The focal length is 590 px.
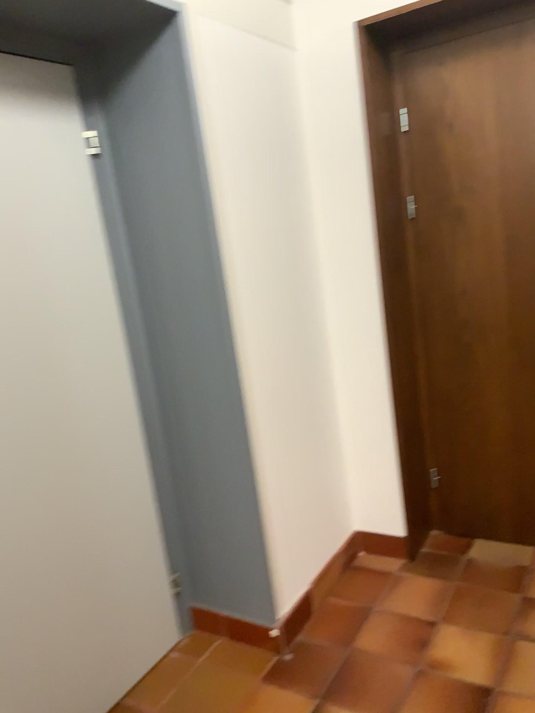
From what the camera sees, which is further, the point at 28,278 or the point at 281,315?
the point at 281,315

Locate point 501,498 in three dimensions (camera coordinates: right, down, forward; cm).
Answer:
(104, 66, 262)

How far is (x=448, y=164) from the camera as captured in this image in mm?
2412

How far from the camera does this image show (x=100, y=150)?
1.97 m

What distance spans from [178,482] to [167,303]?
27.1 inches

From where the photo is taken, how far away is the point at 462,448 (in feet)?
8.78

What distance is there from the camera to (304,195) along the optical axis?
7.70ft

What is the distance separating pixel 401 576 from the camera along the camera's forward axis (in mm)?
2492

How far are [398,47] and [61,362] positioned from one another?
1.83 m

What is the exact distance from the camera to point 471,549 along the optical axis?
2.61m

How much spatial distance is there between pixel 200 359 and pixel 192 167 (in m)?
0.64

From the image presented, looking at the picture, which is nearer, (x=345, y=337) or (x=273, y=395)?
(x=273, y=395)

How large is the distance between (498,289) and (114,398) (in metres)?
1.57

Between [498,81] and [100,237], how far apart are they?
1.59 metres

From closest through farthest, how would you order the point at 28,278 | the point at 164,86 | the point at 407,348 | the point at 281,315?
the point at 28,278
the point at 164,86
the point at 281,315
the point at 407,348

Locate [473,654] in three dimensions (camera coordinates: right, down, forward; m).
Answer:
(0.70, 1.03, 2.01)

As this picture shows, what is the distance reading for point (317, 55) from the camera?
2.32 m

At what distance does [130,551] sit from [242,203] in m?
1.26

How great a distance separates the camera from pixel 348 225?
243cm

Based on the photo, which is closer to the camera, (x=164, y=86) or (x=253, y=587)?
(x=164, y=86)

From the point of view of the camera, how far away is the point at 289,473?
7.32 feet

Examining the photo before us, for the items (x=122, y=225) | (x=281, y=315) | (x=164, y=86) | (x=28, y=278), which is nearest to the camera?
(x=28, y=278)

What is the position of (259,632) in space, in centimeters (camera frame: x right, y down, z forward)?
(-3, 106, 223)
